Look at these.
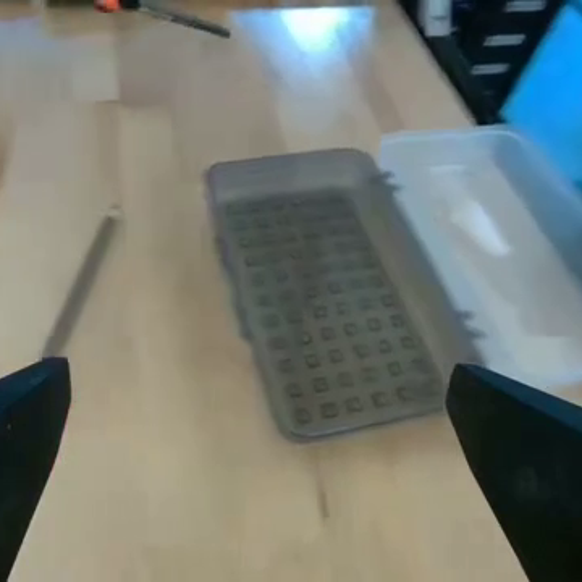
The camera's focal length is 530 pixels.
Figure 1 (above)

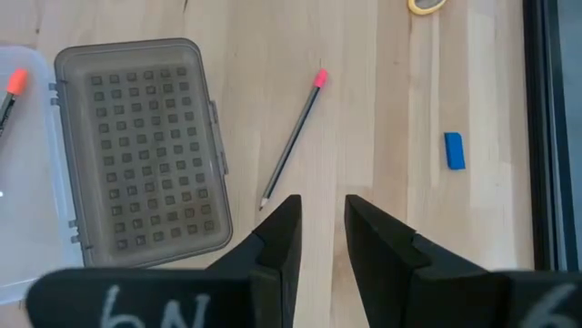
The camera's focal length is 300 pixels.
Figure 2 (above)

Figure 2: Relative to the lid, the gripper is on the right.
